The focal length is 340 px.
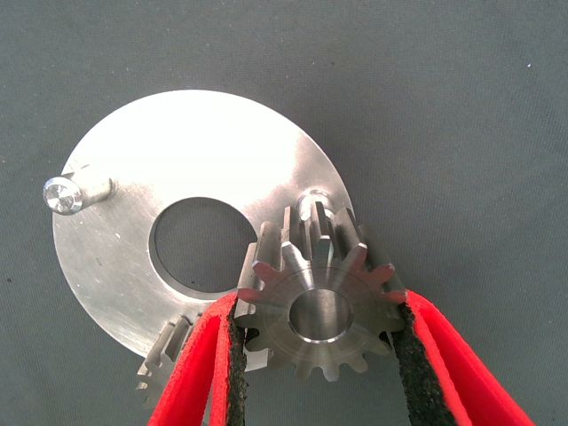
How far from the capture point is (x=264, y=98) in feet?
0.463

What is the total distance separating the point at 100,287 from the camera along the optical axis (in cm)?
16.3

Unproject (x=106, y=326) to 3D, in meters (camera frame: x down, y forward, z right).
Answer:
(0.054, 0.170, -0.090)

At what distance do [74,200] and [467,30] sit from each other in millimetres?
162

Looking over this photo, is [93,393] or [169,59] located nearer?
[169,59]

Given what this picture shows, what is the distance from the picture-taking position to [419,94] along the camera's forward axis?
0.460 feet

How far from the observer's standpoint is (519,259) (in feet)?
0.529

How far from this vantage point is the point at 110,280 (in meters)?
0.162

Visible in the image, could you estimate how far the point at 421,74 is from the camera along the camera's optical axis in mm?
138

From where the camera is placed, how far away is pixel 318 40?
0.443 feet

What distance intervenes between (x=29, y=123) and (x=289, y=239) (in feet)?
0.456

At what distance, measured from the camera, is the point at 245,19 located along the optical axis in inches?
5.26

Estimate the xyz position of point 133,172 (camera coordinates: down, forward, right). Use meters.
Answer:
(-0.020, 0.144, -0.064)

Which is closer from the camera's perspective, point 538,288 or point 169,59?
point 169,59

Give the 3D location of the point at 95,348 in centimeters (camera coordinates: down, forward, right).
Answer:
(6.8, 17.9, -10.1)

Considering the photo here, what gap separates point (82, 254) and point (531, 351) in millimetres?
228

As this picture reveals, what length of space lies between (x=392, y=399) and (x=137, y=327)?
140mm

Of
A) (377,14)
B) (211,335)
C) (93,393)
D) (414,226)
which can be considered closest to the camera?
(211,335)

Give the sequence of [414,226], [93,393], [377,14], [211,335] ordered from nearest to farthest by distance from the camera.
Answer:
[211,335]
[377,14]
[414,226]
[93,393]

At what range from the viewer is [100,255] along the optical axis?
6.21 inches

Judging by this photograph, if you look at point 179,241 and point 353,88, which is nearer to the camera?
point 353,88

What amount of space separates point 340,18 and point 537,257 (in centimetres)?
14.1

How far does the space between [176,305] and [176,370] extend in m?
0.103
